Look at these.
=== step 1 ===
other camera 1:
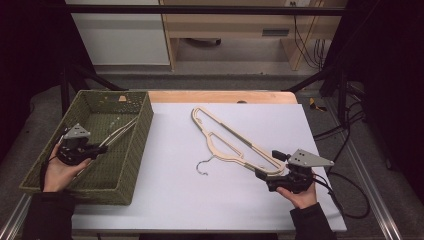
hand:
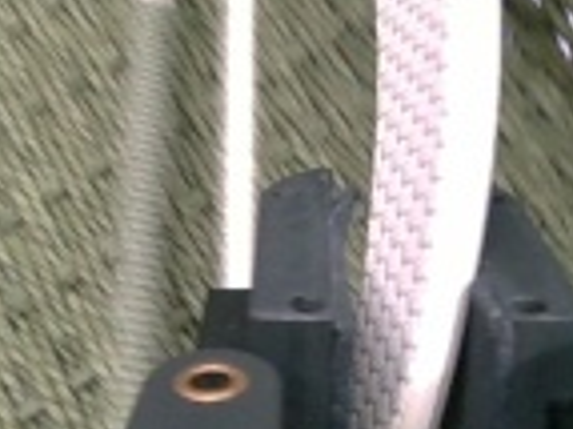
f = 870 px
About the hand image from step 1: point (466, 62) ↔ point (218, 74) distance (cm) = 15
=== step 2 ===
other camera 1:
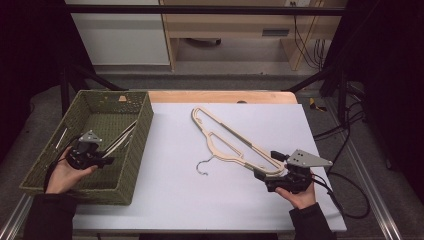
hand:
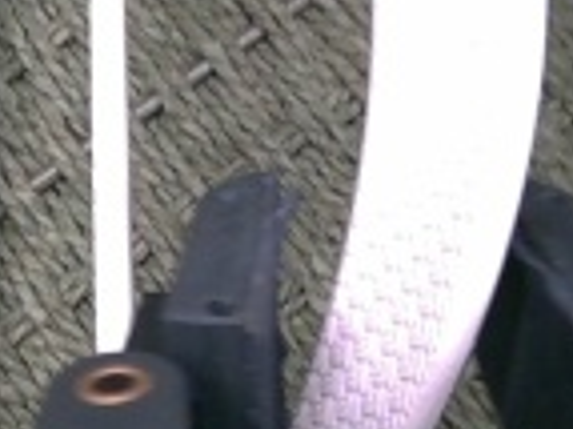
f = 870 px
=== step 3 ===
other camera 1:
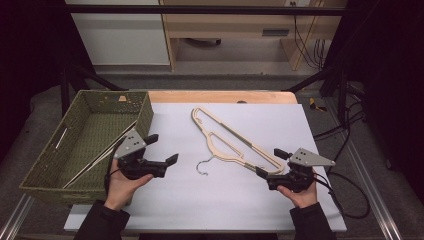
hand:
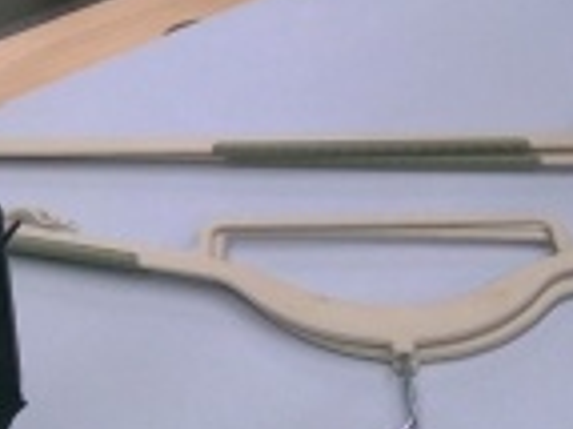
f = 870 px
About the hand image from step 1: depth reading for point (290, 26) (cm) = 23
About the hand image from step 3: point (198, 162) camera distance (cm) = 42
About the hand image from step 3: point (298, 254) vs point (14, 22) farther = point (14, 22)
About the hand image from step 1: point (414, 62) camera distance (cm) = 9
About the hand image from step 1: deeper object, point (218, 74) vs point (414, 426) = point (218, 74)
